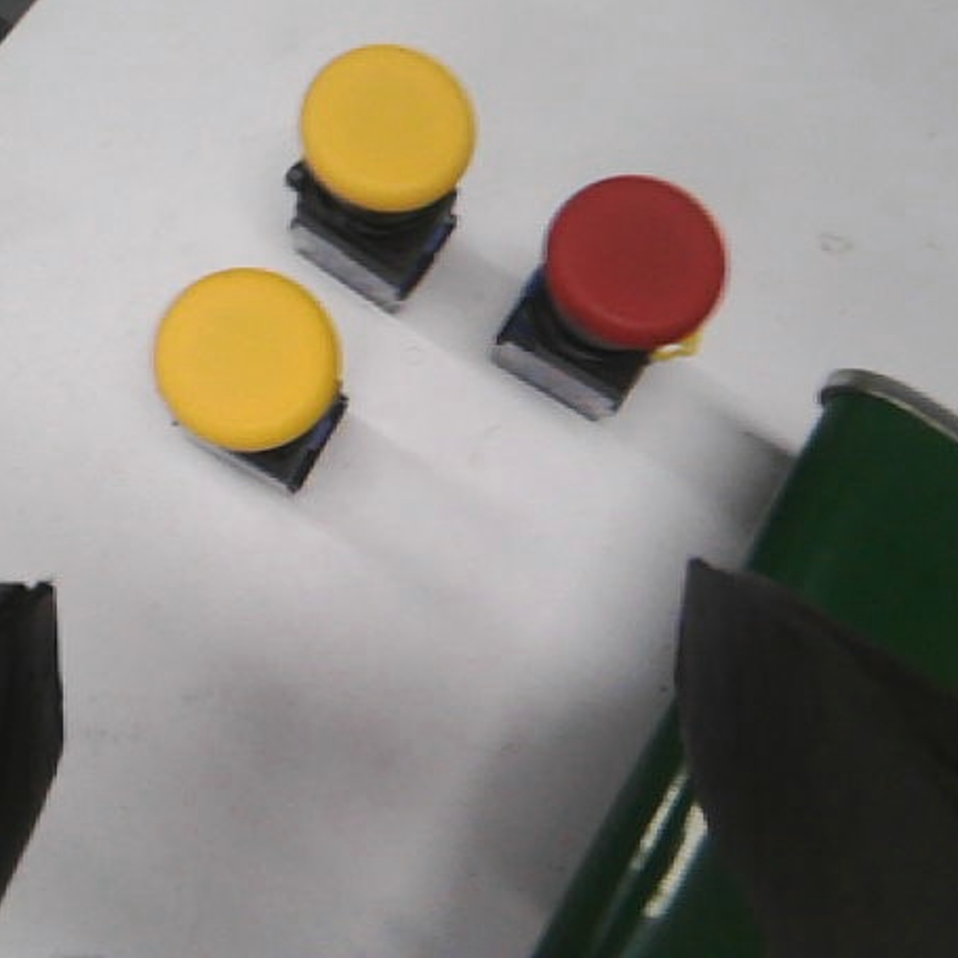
If you traced a finger across the picture starting from its right side, would it hit the yellow button at 388,116 after the red button at 634,257?

yes

In the camera image, is it false that the red button at 634,257 isn't on the yellow button at 388,116's left?

no

